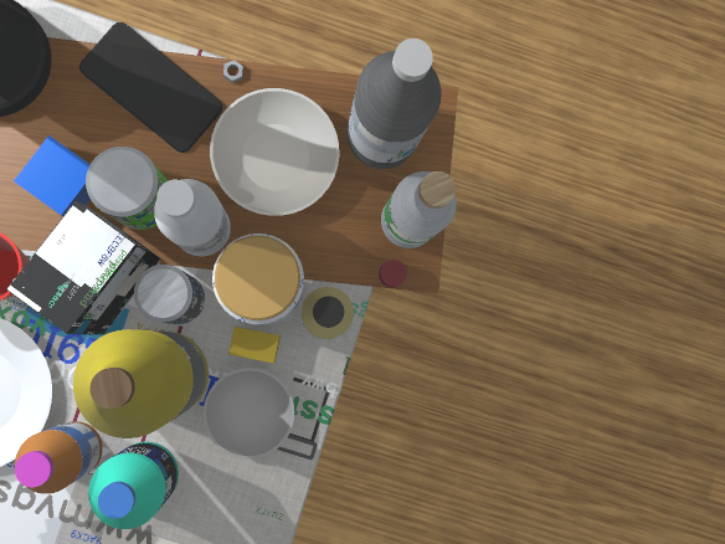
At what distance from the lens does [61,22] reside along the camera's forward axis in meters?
1.083

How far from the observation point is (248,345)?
3.382 feet

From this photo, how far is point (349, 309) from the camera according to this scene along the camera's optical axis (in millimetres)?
1003

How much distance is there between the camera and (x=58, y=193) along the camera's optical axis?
3.329 ft

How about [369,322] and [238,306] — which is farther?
[369,322]

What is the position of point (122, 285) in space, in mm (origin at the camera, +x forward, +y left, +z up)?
(973, 227, -12)

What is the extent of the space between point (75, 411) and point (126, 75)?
1.155 ft

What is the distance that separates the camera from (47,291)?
35.34 inches

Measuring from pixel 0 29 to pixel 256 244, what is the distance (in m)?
0.299

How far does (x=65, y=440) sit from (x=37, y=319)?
17.3 cm

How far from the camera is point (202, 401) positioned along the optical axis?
41.99 inches

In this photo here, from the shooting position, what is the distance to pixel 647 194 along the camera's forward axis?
1855 mm

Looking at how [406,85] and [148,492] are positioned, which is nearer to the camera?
[406,85]

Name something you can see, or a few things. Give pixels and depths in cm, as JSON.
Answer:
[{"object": "cube", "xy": [55, 176], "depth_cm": 101.5}, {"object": "bottle", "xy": [133, 485], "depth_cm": 90.9}, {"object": "jar", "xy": [258, 280], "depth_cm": 94.3}, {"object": "box", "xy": [82, 272], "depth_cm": 90.1}]

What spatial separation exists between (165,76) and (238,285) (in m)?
0.272

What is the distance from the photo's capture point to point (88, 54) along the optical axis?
3.526ft

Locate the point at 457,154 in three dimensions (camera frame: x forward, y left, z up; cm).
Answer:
(183.8, -17.1, 21.1)

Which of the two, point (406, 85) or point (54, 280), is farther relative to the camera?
point (54, 280)
